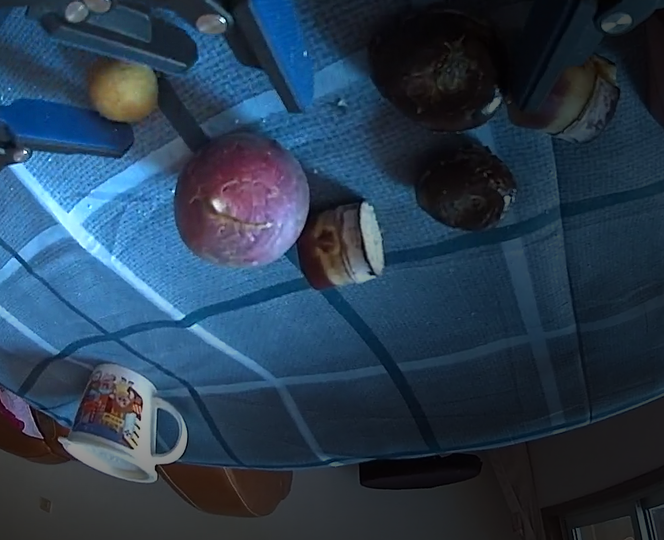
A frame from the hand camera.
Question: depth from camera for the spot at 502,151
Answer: 152 mm

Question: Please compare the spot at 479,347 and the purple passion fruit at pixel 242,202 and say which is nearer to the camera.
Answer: The purple passion fruit at pixel 242,202

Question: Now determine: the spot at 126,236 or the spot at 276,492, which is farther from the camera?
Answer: The spot at 276,492

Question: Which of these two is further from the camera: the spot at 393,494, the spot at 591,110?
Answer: The spot at 393,494

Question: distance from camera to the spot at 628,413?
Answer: 1203 mm

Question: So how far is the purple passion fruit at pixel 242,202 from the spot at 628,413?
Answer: 1664 mm

